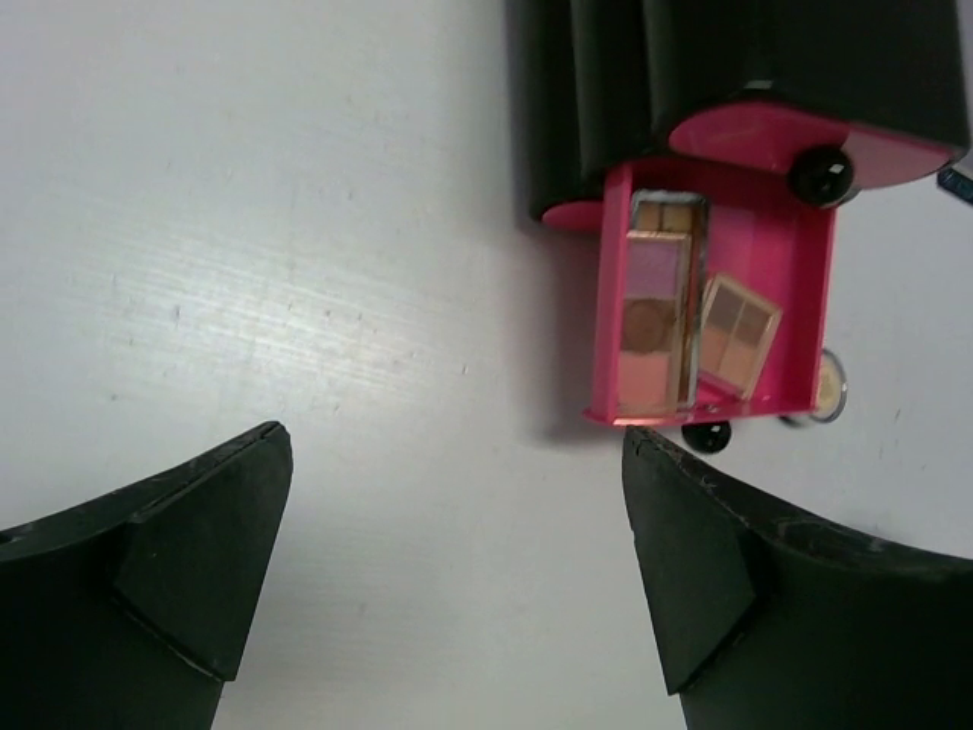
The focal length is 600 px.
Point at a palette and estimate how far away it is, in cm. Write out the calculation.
Pixel: (741, 320)
Endpoints: (714, 385), (748, 289)
Span in pixels = √((748 − 714)² + (385 − 289)²) = 102 px
Physical span ≈ 6.7 cm
Depth = focal length × physical span / span in pixels = 600 × 6.7 / 102 = 39.4 cm
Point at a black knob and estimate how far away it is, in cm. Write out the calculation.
Pixel: (823, 171)
Endpoints: (820, 148), (820, 207)
Span in pixels = 207 − 148 = 59 px
Physical span ≈ 2.9 cm
Depth = focal length × physical span / span in pixels = 600 × 2.9 / 59 = 29.5 cm
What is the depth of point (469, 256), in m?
0.386
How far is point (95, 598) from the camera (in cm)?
7.4
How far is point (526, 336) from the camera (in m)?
0.398
